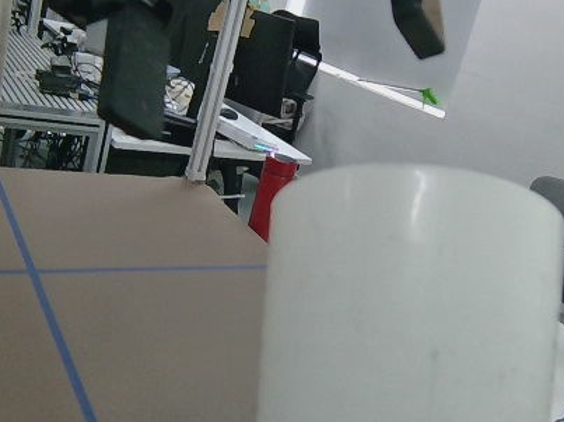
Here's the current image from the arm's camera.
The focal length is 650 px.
What's the length of the vector from the point at x=358, y=396 to the point at x=181, y=298?
(A) 0.23 m (B) 0.81 m (C) 1.52 m (D) 0.43 m
B
how much further is the point at x=37, y=113 than the point at x=181, y=298 from the cam
(A) 2.47 m (B) 0.88 m (C) 4.15 m (D) 1.47 m
B
what depth is the point at x=358, y=396 at
(A) 0.03 m (B) 0.12 m (C) 0.06 m (D) 0.24 m
B
Looking at this photo, would you say the point at x=7, y=178 is nearer to the camera than the point at x=365, y=370?
(A) No (B) Yes
A
In this picture, how far from the camera is the point at x=328, y=255?
(A) 0.12 m (B) 0.09 m (C) 0.06 m
A
